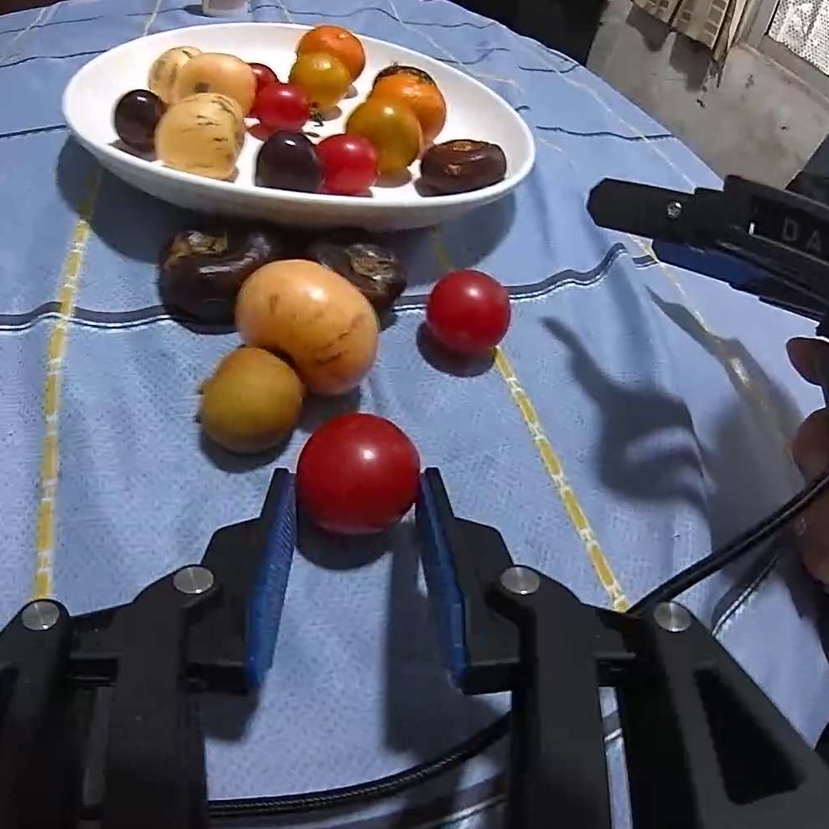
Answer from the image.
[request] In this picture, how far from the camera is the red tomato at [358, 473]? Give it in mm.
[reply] 116 mm
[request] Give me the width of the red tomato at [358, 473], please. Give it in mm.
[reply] 30 mm
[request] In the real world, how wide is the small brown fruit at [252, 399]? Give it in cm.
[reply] 3 cm
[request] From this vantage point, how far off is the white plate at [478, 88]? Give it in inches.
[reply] 12 in
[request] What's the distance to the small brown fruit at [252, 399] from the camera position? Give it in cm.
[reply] 13 cm
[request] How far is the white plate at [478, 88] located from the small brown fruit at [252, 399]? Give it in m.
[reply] 0.28 m
